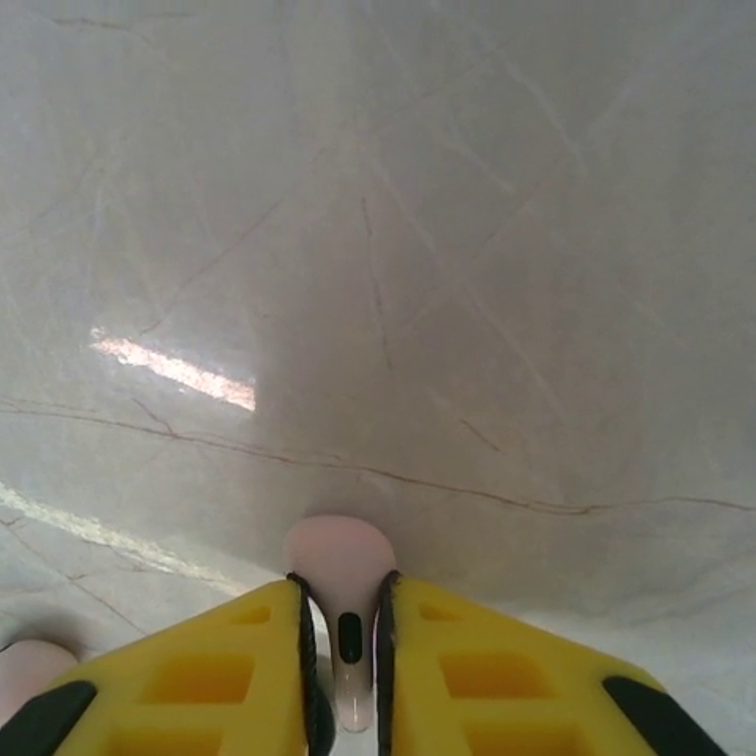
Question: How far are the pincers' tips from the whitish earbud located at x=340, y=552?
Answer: 0.4 inches

